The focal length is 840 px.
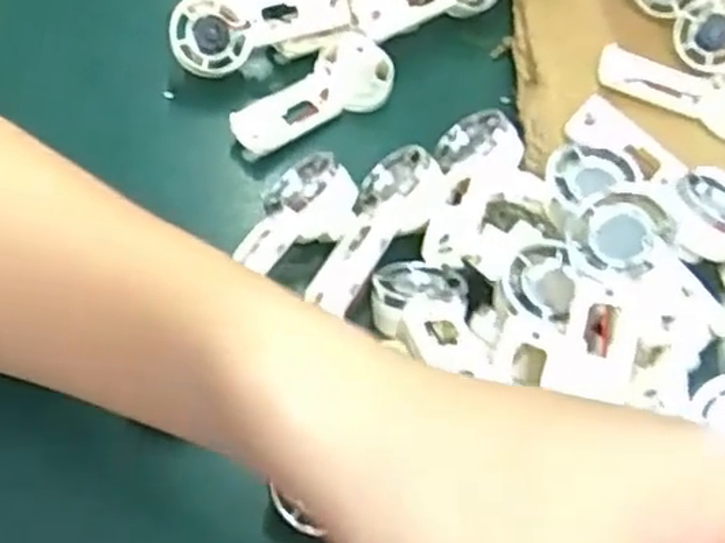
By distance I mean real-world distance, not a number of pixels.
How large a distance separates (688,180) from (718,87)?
9.7cm

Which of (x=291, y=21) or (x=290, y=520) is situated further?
(x=291, y=21)

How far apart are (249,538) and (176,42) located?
0.242m

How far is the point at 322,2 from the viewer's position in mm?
444

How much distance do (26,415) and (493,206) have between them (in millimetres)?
211

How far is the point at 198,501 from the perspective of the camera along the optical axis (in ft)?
1.039

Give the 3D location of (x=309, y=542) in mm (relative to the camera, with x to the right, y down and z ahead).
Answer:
(-20, 101, 313)

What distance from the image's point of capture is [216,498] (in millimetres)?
317

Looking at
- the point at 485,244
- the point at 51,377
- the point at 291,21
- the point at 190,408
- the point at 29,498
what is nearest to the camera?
the point at 190,408

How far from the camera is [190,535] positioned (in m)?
0.314

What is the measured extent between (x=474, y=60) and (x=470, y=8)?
2.9 cm

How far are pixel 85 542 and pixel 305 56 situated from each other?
26.5 centimetres

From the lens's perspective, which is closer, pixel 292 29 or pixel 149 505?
pixel 149 505

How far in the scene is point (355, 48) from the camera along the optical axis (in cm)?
42.7

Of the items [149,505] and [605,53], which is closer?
[149,505]

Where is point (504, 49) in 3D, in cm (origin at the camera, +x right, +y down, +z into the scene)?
(7.9, -12.4, 46.9)

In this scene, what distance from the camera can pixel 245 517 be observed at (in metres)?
0.316

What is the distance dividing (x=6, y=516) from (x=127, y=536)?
4.4cm

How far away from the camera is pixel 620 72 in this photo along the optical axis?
439mm

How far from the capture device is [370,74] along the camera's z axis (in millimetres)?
433

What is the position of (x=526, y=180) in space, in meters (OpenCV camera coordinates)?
(0.074, -0.041, 0.380)

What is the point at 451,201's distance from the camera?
381 millimetres

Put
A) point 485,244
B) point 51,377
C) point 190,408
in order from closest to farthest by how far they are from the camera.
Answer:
1. point 190,408
2. point 51,377
3. point 485,244
